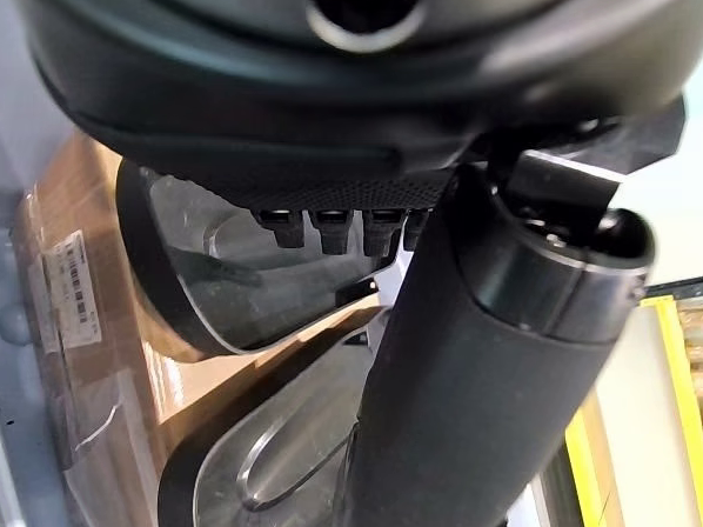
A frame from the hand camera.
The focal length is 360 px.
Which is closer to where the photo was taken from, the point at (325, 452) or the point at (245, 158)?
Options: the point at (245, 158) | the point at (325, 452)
the point at (245, 158)
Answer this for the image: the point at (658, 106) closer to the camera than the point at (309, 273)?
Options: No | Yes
Yes
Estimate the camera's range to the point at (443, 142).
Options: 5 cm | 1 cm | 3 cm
5 cm
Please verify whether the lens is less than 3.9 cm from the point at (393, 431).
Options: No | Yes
No
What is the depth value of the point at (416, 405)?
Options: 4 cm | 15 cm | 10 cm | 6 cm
6 cm
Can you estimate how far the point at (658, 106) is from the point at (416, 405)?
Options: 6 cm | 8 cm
6 cm
